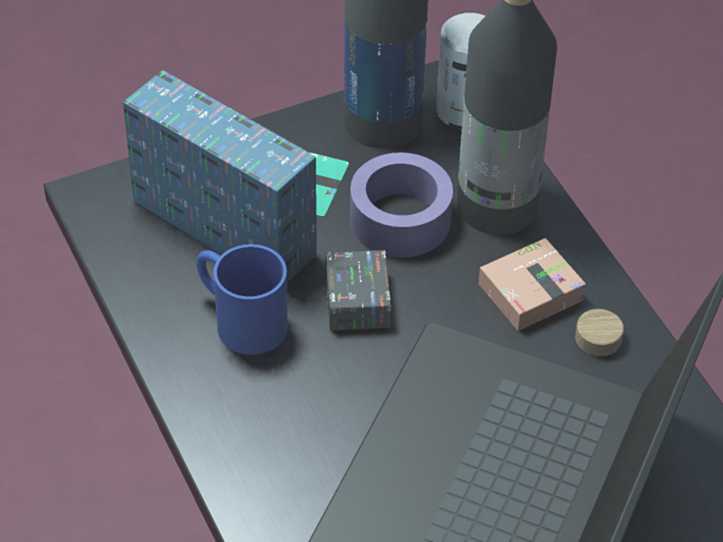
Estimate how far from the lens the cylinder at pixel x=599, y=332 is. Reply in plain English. Approximately 6.4 ft.
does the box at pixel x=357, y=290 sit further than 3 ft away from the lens yes
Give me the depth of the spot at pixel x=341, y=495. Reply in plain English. I'd say 6.0 ft.
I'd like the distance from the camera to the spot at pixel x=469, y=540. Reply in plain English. Close to 5.9 ft.
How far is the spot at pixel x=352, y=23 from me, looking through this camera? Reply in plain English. Close to 6.7 ft.
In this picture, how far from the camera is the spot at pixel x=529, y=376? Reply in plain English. The camera is 6.4 ft from the spot at pixel x=529, y=376.
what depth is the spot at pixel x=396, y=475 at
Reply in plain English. Around 6.1 ft.
